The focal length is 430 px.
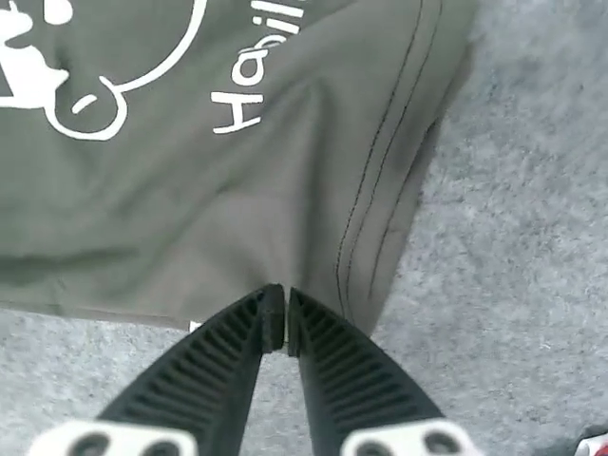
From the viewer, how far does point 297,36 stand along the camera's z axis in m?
0.157

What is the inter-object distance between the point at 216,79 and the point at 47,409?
0.657 ft

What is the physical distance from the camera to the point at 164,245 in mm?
186

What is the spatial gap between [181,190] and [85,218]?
42 mm

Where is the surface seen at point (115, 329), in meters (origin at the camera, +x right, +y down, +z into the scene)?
(-0.098, 0.050, 0.214)

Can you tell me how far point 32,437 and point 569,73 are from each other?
32.3 centimetres

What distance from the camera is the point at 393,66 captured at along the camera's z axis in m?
0.160

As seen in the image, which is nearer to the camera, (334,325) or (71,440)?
(71,440)

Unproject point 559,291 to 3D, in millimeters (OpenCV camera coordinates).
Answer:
(118, 30, 206)

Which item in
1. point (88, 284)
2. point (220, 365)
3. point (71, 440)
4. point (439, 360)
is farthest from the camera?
point (439, 360)

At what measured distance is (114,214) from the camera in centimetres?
18.0

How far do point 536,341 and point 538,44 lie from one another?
0.460ft

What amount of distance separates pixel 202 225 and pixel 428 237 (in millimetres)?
101

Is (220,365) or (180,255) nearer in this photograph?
(220,365)

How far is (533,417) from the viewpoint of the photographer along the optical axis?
23.7 cm

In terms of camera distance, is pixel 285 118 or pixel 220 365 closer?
pixel 220 365

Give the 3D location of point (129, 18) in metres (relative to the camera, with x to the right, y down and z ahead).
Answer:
(-0.068, -0.078, 0.159)

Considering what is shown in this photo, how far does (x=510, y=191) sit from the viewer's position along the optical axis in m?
0.189

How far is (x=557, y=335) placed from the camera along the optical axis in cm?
21.5

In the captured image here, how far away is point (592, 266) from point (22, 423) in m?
0.307

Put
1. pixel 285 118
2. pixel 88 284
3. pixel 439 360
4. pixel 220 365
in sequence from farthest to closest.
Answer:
pixel 439 360 > pixel 88 284 > pixel 285 118 > pixel 220 365

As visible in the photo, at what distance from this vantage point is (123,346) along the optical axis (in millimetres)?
217

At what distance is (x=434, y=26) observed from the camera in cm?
16.0
